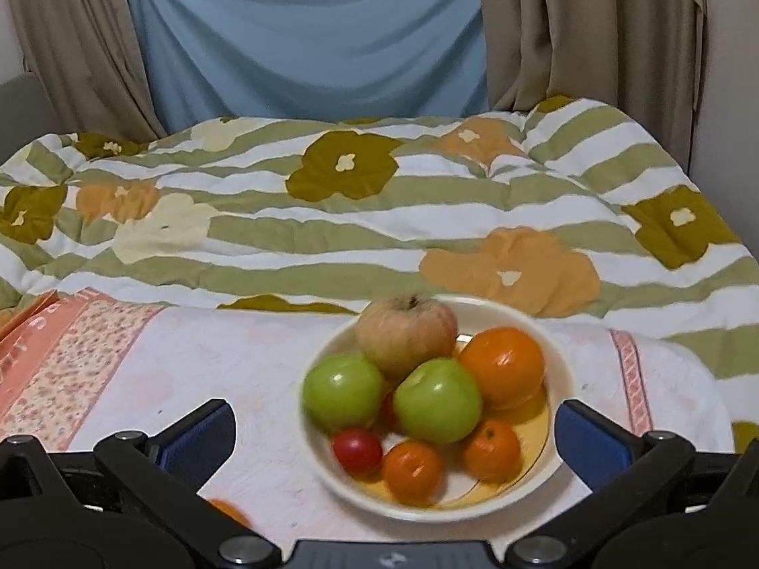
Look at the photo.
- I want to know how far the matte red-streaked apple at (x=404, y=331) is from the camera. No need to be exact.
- It's roughly 34 cm from the lens.
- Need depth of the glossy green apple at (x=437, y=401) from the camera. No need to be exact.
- Estimated at 29 cm.
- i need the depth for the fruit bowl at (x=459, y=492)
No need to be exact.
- Estimated at 30 cm.
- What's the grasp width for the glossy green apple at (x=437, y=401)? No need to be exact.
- Roughly 5 cm.
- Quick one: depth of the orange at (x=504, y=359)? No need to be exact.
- The depth is 33 cm.
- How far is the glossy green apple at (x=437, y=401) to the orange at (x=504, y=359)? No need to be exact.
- ~6 cm
